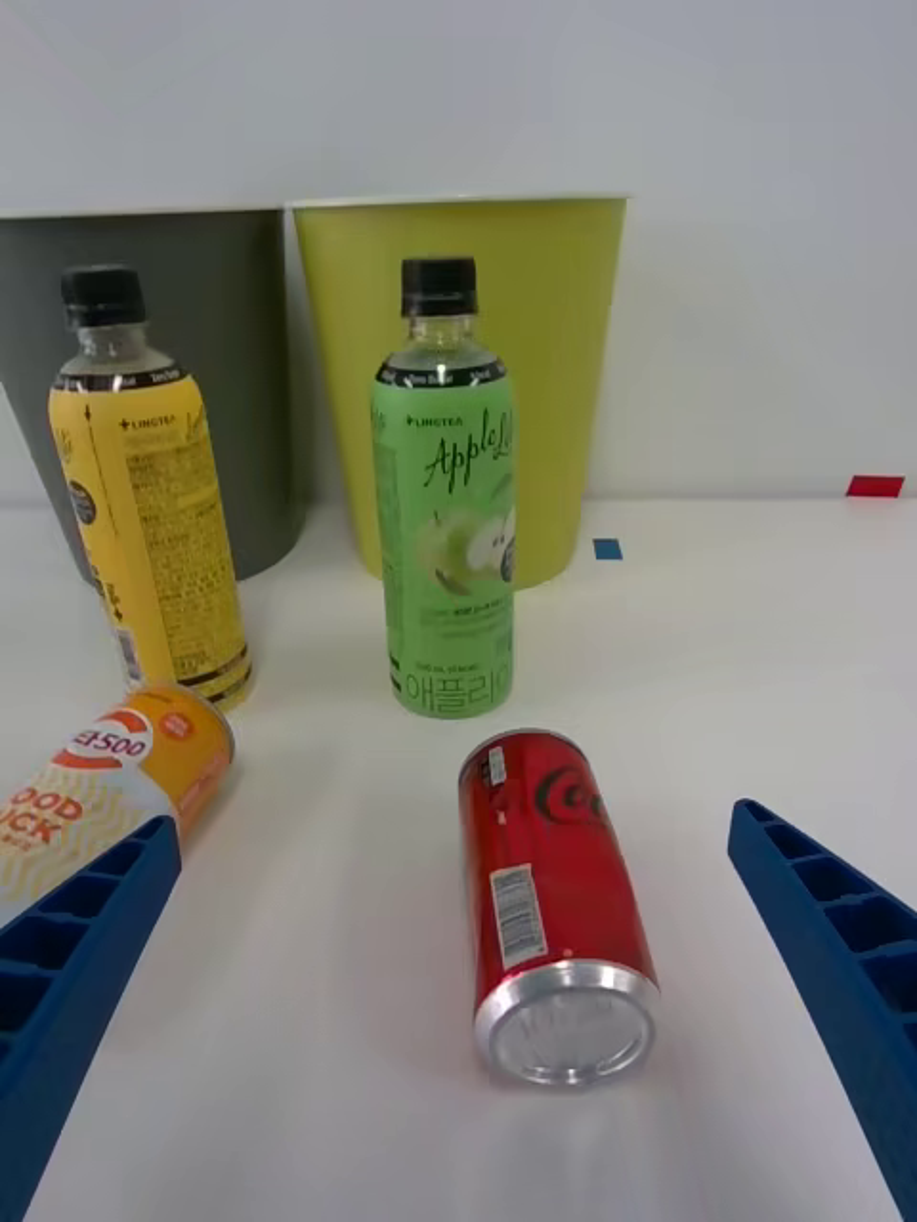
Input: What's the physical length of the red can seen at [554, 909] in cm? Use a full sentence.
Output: The length of the red can seen at [554, 909] is about 10.8 cm.
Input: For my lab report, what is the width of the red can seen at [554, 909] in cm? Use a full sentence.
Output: The breadth of the red can seen at [554, 909] is about 4.7 cm.
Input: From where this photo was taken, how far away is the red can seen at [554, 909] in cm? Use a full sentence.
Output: The range from the camera to the red can seen at [554, 909] is 20.1 cm.
